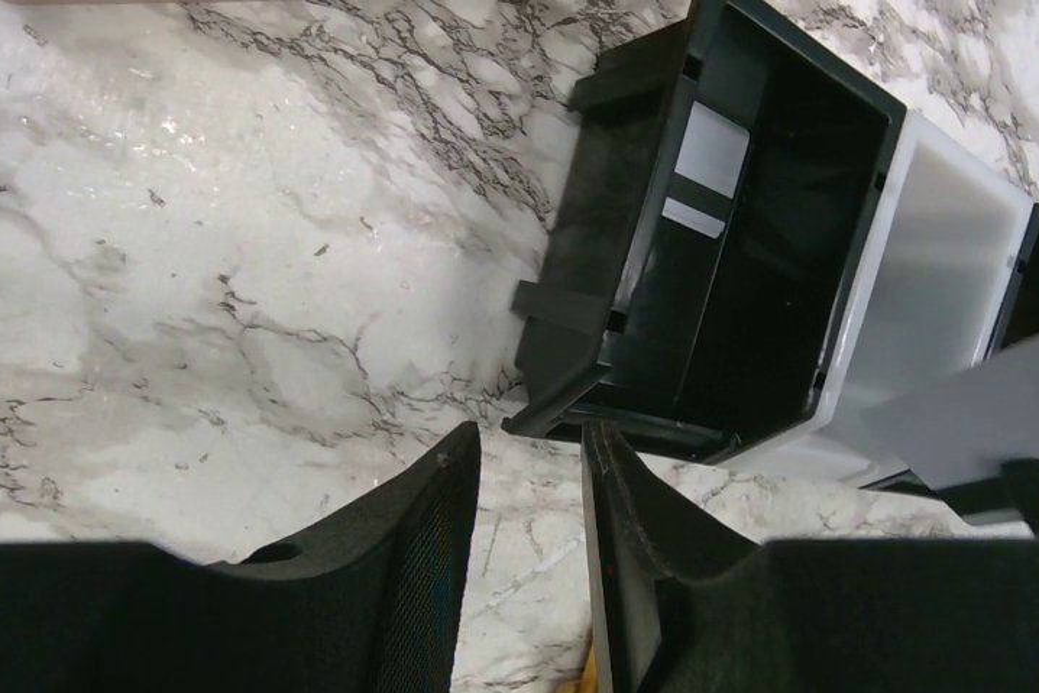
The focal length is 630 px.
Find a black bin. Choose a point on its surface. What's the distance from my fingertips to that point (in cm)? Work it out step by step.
Where the fingertips would meet: at (531, 433), depth ≈ 14.9 cm
Black bin: at (680, 307), depth ≈ 32.7 cm
Ahead = object depth - fingertip depth = 32.7 - 14.9 = 17.8 cm
Right of the fingertips ≈ 6.9 cm
Down from the fingertips ≈ -4.3 cm
Distance = sqrt(ahead^2 + right^2 + down^2) = sqrt(17.8^2 + 6.9^2 + (-4.3)^2) = 19.6 cm
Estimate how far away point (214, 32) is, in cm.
21.0
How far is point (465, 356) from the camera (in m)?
0.276
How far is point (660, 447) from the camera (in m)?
0.293
